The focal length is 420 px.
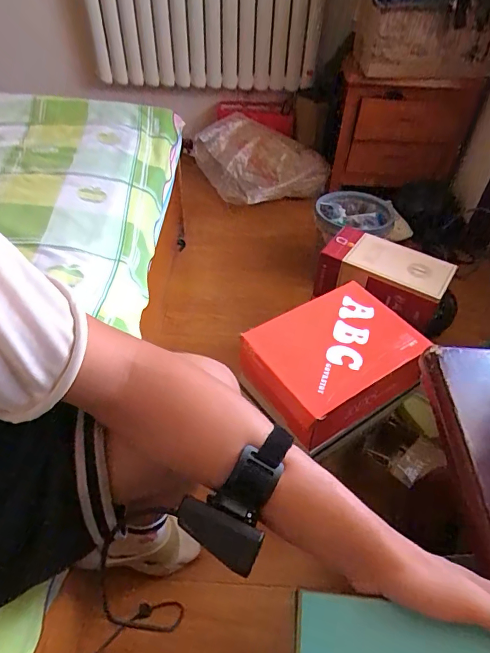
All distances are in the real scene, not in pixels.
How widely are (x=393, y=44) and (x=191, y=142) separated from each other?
824mm

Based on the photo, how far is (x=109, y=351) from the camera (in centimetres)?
33.7

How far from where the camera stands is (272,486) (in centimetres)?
33.3

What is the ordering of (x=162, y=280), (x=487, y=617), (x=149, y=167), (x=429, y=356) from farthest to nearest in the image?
(x=162, y=280) > (x=149, y=167) > (x=429, y=356) > (x=487, y=617)

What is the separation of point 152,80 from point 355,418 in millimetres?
1644

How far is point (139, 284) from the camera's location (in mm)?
916

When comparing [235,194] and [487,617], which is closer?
[487,617]

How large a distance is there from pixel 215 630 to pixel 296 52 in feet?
5.810

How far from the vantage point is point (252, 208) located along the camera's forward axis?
1688 mm

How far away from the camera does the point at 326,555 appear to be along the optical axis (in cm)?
33.3

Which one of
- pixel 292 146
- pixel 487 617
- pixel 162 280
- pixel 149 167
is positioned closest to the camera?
pixel 487 617

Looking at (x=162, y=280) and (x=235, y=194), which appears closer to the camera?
(x=162, y=280)

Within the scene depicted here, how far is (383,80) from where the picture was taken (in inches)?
56.45

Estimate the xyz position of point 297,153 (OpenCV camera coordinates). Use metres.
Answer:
(0.197, -0.646, 1.583)

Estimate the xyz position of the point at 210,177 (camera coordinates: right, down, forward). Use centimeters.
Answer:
(-14.3, -61.6, 174.5)

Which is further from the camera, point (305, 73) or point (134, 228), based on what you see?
point (305, 73)

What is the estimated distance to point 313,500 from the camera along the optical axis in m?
0.329

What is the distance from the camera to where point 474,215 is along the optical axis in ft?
5.186

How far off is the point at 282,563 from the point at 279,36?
158.2cm

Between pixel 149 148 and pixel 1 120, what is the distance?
418mm

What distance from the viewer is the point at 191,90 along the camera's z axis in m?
1.725

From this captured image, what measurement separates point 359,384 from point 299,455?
427 millimetres

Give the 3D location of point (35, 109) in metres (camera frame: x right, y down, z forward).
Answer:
(-0.594, -0.617, 1.202)
